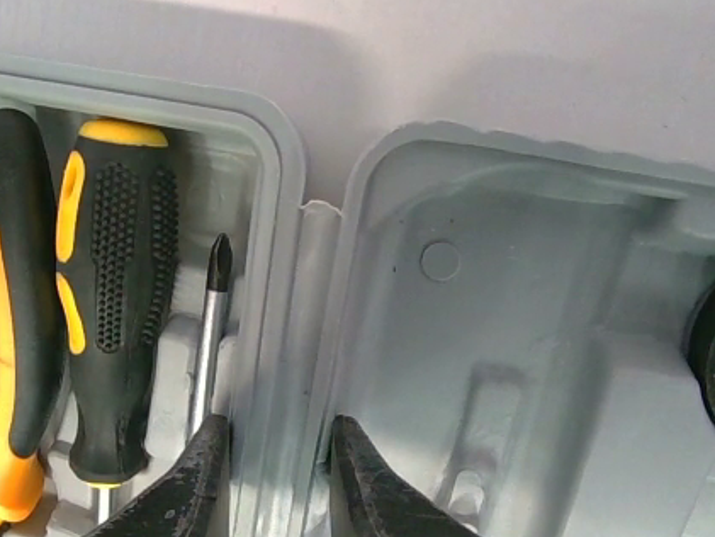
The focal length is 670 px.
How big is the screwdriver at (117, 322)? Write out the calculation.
Real size ≈ 8.1 cm
Edge pixels: (117, 121), (117, 483)
Size in pixels = 483 - 121 = 362 px
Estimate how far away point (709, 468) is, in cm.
12.7
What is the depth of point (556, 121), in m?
0.13
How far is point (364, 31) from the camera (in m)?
0.13
